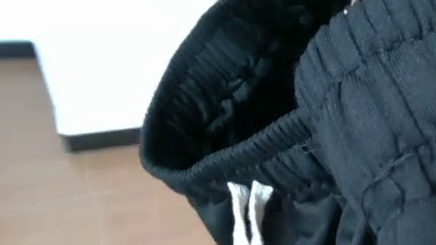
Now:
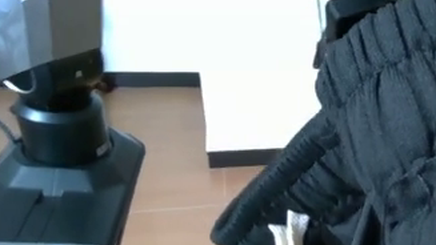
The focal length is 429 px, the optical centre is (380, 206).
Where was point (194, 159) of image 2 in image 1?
[44, 143]
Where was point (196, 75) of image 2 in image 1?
[29, 45]
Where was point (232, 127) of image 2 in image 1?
[89, 104]
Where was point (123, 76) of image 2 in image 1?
out of view
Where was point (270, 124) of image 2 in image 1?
[136, 98]
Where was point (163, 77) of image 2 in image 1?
out of view
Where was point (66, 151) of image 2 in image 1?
out of view
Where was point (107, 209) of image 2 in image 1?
out of view
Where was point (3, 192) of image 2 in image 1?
out of view
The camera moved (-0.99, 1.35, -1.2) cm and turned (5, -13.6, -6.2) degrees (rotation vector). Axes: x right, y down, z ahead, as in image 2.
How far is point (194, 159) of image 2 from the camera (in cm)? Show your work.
In image 1: (44, 143)
Lens distortion: too large to triangulate
Depth ≈ 204.6 cm
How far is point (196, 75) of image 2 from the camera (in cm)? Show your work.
In image 1: (29, 45)
Lens distortion: too large to triangulate
Depth ≈ 241.9 cm
